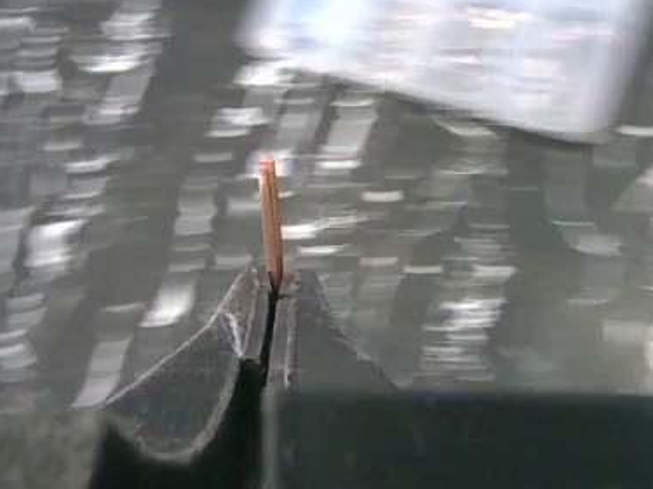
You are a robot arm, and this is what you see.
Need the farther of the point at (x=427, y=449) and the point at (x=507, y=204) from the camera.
point at (x=507, y=204)
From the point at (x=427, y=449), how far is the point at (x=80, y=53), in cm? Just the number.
59.2
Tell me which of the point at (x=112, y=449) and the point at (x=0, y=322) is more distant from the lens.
point at (x=0, y=322)
